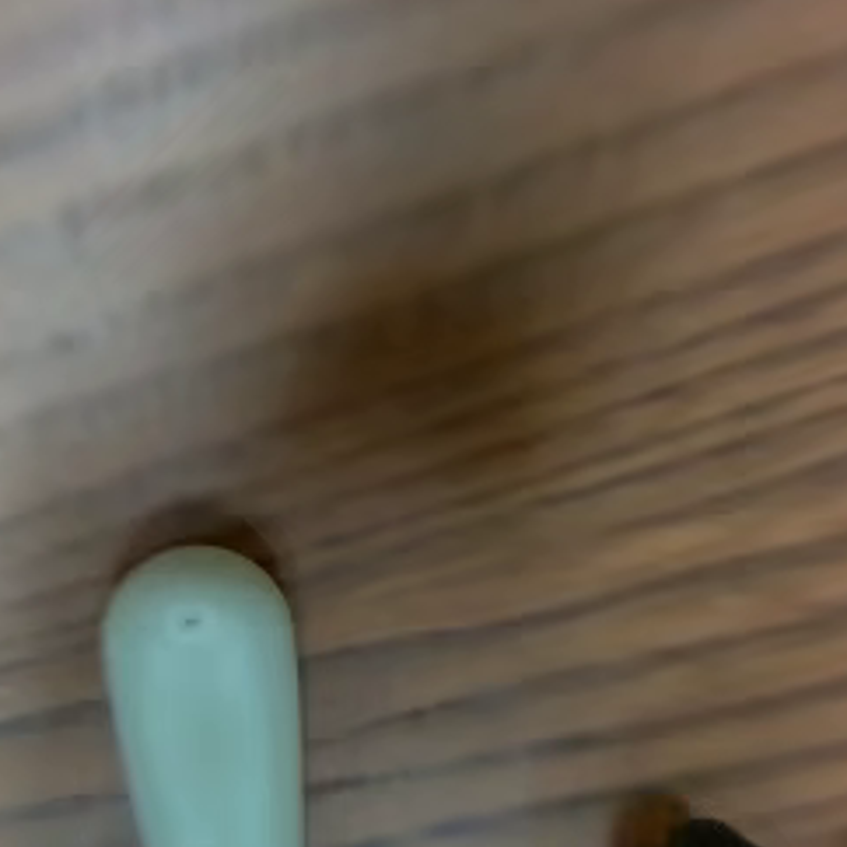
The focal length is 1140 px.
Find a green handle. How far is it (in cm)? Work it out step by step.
Pixel: (204, 789)
Endpoints: (134, 806), (302, 801)
Apparent span = sqrt((302 - 134)^2 + (806 - 801)^2) = 168 px
Physical span: about 2.1 cm
Depth = focal length * physical span / apparent span = 1140 * 2.1 / 168 = 14.2 cm
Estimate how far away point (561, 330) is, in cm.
13.2
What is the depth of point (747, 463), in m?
0.14
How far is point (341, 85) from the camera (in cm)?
12.5
